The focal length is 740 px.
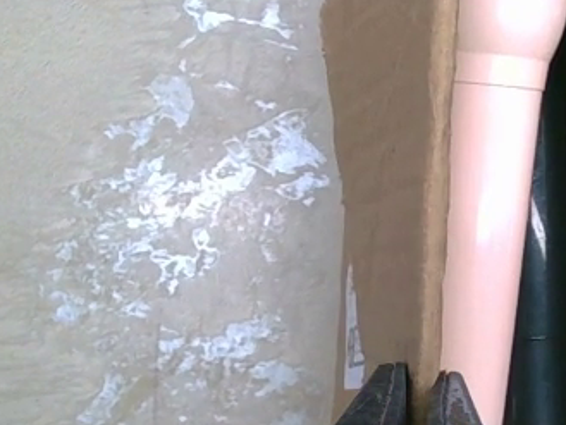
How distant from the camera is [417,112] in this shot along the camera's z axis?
0.144 meters

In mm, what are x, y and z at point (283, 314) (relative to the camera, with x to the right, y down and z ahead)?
(1, 40, 299)

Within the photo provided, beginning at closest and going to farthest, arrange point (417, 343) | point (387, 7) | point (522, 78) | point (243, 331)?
point (417, 343)
point (387, 7)
point (522, 78)
point (243, 331)

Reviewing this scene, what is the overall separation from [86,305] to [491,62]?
183 millimetres

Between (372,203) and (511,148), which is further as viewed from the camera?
(511,148)

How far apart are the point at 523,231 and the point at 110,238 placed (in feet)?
0.540

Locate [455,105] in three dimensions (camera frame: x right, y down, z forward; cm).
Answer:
(4.8, -3.0, 20.4)

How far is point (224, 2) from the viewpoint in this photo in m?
0.307

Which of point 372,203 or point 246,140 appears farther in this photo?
point 246,140

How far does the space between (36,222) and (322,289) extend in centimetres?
10.9

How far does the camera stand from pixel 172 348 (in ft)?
0.990

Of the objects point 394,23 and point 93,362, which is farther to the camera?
point 93,362

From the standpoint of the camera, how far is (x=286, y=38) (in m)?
0.305

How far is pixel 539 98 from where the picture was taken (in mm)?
209

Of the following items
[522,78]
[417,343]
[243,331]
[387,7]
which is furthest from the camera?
[243,331]

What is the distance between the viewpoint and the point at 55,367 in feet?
0.999

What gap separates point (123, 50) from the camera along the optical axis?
0.309 m

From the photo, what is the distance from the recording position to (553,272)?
229mm

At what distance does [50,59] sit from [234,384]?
142 millimetres

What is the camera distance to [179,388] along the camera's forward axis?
301mm

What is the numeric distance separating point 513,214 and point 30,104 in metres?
0.193

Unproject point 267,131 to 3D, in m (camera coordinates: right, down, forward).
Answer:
(-0.004, -0.032, 0.304)

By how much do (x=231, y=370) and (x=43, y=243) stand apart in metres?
0.085
